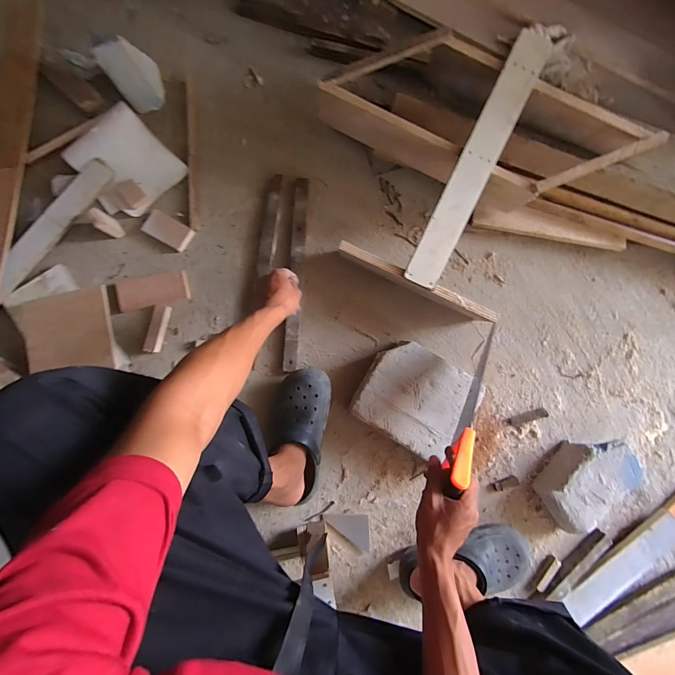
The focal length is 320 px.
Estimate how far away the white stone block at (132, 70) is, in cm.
69.5
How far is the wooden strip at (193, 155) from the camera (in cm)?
74.0
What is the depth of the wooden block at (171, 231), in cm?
72.3
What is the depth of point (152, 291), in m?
0.71
